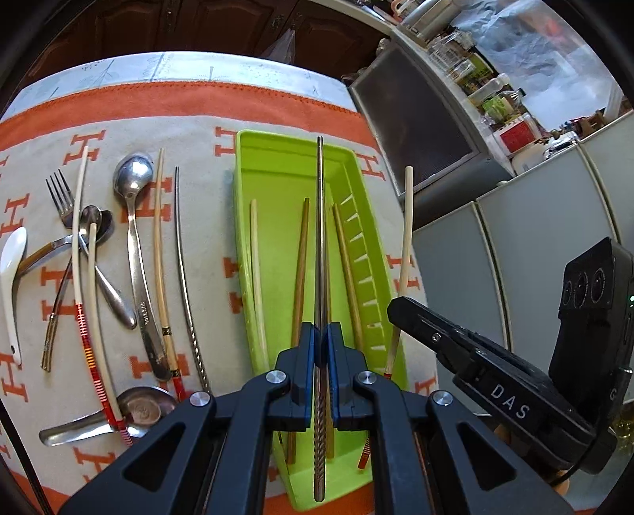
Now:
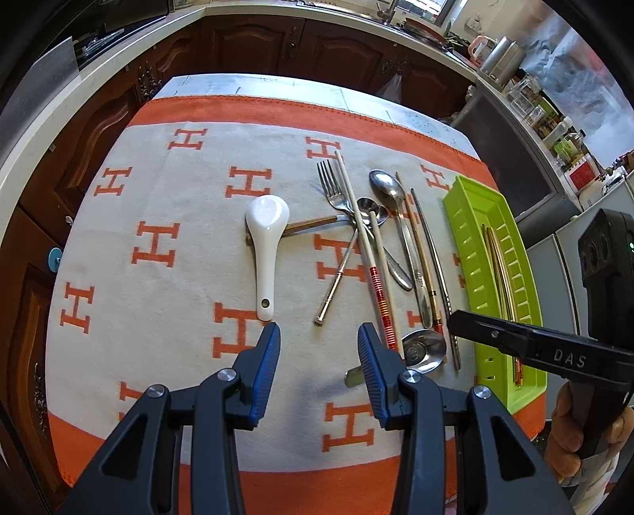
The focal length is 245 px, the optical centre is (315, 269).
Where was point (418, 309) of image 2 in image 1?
[146, 353]
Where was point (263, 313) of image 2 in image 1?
[15, 358]
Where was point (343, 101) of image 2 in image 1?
[154, 69]
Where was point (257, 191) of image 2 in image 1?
[15, 224]
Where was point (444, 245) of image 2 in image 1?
[210, 248]
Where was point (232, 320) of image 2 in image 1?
[5, 362]
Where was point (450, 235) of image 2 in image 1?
[229, 228]
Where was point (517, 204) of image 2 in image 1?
[428, 165]
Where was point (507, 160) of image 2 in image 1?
[417, 116]
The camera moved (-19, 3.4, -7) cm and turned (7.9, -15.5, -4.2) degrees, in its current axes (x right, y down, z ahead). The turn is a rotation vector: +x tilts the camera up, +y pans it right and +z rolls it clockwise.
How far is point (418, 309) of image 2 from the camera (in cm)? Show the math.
Same point in image 1: (146, 353)
Lens distortion: too large to triangulate
Depth by eye ≈ 22.6 cm
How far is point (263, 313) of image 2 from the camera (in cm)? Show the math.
Same point in image 1: (15, 358)
Lens distortion: too large to triangulate
Depth by eye ≈ 18.9 cm
